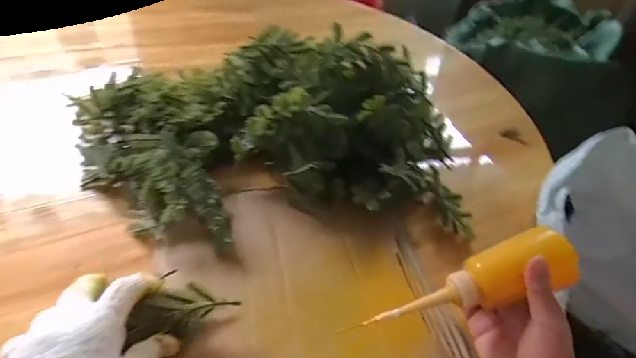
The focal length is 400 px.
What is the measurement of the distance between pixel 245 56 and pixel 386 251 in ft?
1.022

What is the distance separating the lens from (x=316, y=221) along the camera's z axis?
456mm

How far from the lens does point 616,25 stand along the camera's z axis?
1.037m

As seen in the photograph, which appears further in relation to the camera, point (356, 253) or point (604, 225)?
point (604, 225)

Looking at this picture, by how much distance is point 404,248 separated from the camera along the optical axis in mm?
453

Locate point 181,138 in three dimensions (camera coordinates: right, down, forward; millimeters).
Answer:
(-165, -49, 479)

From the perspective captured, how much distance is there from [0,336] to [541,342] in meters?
0.447

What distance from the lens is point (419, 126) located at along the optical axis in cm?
53.1

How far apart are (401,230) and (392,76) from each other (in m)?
0.187

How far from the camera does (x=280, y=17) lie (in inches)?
35.81

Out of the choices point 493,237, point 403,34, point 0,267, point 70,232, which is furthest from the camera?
point 403,34

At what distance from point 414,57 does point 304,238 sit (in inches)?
25.39

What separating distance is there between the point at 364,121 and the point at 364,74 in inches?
2.56

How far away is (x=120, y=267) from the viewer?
0.398 meters

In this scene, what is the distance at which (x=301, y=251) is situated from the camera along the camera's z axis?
428 mm

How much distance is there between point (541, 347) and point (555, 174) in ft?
0.917

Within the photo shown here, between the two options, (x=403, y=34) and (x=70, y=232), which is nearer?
(x=70, y=232)

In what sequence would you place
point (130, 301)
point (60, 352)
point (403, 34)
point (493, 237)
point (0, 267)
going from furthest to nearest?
point (403, 34), point (493, 237), point (0, 267), point (130, 301), point (60, 352)

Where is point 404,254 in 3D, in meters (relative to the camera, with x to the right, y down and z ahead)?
(0.097, 0.085, 0.445)

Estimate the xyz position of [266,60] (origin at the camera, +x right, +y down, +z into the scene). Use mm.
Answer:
(-68, -155, 520)

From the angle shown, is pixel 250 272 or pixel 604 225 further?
pixel 604 225

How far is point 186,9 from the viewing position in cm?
92.0

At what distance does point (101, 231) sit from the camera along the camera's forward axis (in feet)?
1.411
